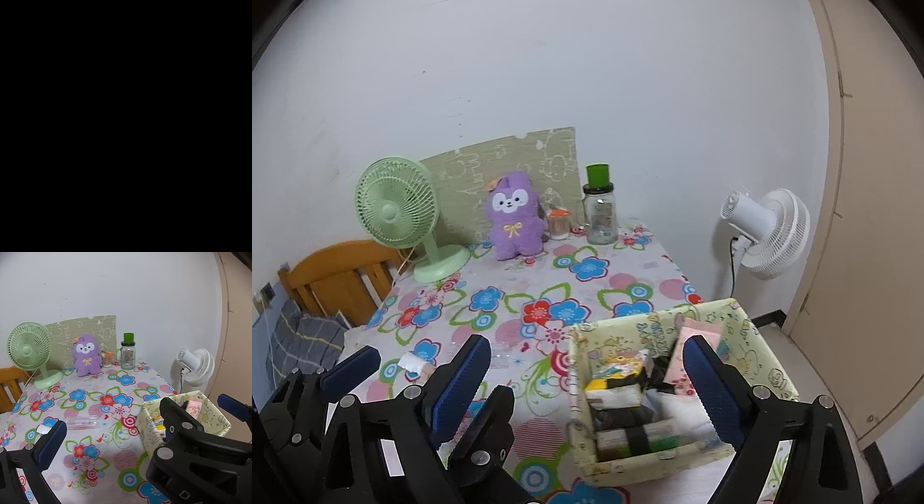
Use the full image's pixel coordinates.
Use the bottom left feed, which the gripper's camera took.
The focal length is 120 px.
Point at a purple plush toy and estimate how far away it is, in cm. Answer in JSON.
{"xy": [86, 356], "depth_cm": 56.1}
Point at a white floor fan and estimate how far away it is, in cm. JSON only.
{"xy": [195, 366], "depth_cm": 67.2}
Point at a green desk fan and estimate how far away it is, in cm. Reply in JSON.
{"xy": [30, 348], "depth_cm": 36.6}
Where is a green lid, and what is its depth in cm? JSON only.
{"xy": [128, 338], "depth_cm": 54.6}
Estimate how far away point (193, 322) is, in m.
0.691
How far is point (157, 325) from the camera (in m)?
0.668
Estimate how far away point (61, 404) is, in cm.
41.5
